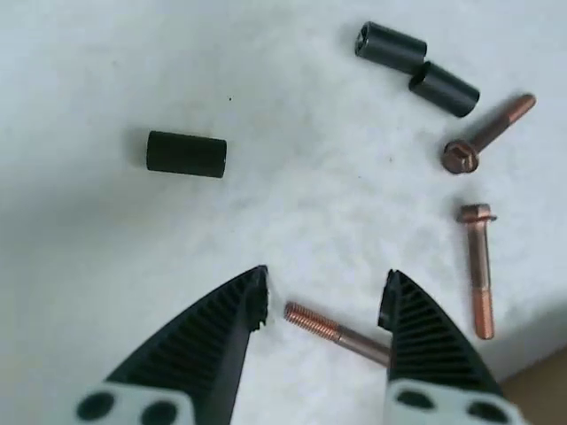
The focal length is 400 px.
End to end, the lone sleeve located at column 186, row 154 spans about 3 centimeters.
